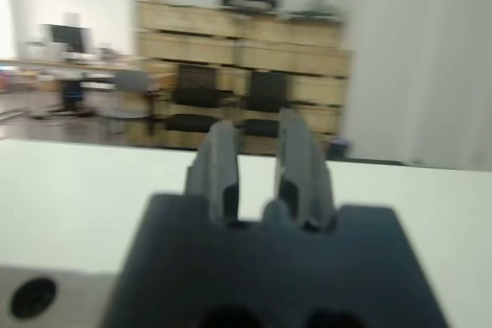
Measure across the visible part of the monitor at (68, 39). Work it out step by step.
True size ≈ 39.7 cm
Edges: (50, 37), (86, 41)
Apparent size = sqrt((86 - 50)^2 + (41 - 37)^2) = 36 px
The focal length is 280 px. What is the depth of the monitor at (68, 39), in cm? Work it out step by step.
Distance from the camera = focal length * true size / apparent size = 280 * 39.7 / 36 = 308.8 cm
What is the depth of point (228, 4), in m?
2.695
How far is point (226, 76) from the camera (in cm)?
284.8
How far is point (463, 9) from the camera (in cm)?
233.3
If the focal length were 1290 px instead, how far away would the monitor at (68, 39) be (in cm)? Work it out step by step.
Distance from the camera = focal length * true size / apparent size = 1290 * 39.7 / 36 = 1422.6 cm
